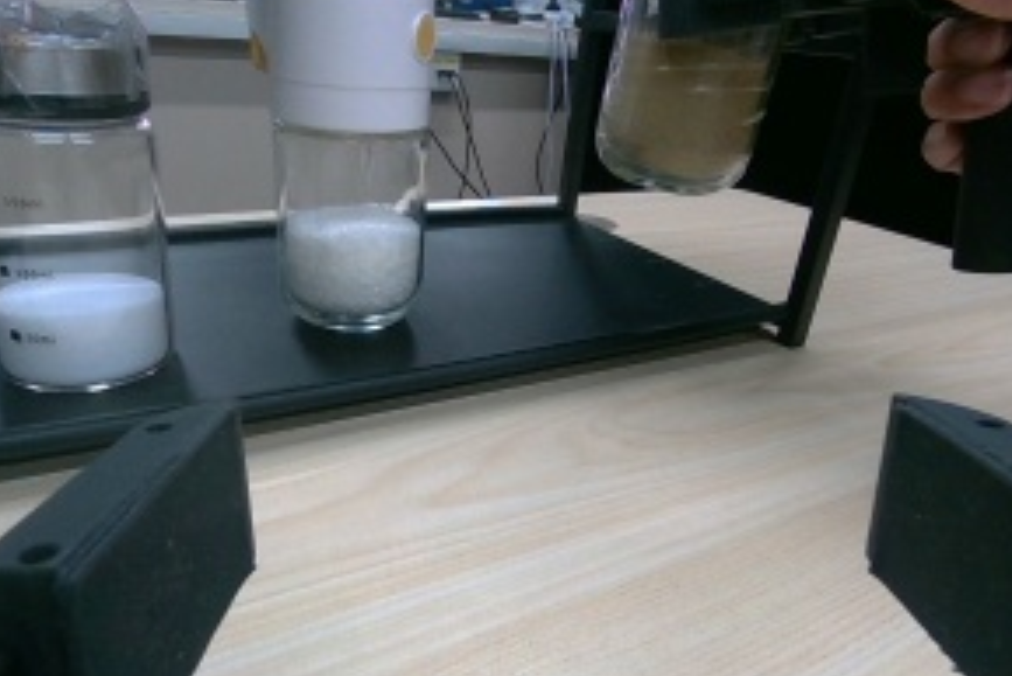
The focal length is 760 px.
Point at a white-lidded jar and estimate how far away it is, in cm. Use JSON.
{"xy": [337, 29], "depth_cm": 25.1}
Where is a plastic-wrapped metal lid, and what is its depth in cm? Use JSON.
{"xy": [33, 61], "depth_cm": 20.4}
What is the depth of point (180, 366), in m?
0.271
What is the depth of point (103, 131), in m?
0.221
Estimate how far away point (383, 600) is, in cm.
18.8
